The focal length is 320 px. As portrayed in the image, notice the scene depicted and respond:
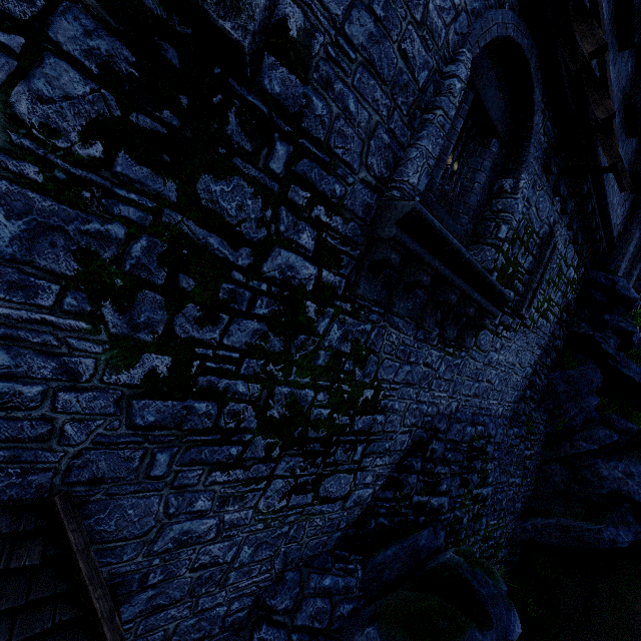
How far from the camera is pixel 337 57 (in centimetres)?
343

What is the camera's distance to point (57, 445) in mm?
2840

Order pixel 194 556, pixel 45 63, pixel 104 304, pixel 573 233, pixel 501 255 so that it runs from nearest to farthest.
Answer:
pixel 45 63
pixel 104 304
pixel 194 556
pixel 501 255
pixel 573 233

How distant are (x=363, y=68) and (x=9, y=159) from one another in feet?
11.4

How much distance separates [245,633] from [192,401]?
4.48 meters

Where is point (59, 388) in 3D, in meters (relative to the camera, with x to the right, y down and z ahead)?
(-2.22, 0.58, 2.73)

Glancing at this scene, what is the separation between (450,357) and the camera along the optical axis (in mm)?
7051

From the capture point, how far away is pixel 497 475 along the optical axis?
10.5 m

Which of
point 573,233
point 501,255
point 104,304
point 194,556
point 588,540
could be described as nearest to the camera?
point 104,304

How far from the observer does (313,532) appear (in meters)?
5.71

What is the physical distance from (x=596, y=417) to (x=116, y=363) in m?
17.3

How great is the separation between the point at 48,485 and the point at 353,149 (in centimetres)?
466

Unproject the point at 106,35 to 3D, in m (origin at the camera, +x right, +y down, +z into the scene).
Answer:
(-1.53, -2.04, 2.29)

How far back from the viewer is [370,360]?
17.4 ft

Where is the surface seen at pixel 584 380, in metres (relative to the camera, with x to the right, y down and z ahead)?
(10.44, 2.36, 12.68)

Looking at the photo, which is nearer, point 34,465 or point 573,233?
point 34,465

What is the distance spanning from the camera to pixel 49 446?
2.80 meters

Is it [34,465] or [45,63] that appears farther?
[34,465]

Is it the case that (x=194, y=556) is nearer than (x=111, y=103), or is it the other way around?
(x=111, y=103)

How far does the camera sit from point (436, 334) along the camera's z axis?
21.0ft

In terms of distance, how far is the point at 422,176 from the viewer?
4.51 metres

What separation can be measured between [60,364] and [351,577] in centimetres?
608

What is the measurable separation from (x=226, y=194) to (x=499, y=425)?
10.3m
